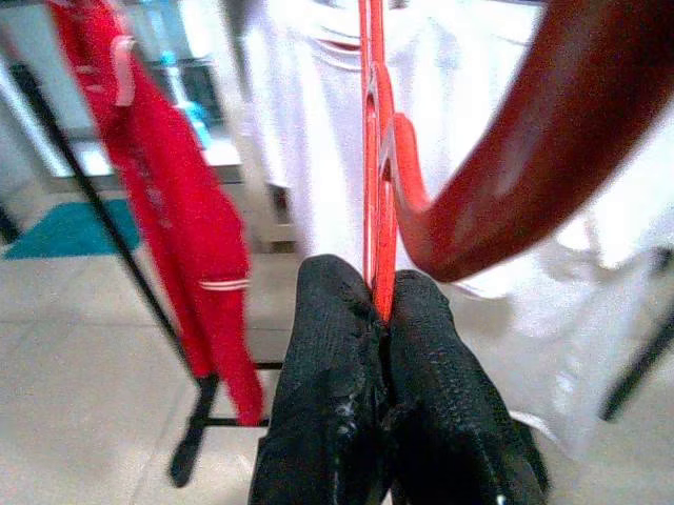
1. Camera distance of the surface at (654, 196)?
44.5 cm
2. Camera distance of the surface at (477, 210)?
7.1 cm
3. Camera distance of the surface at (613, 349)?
61.9 cm
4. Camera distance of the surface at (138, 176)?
52.6 cm
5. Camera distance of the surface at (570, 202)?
6.7 cm
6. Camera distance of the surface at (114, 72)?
42.3 cm
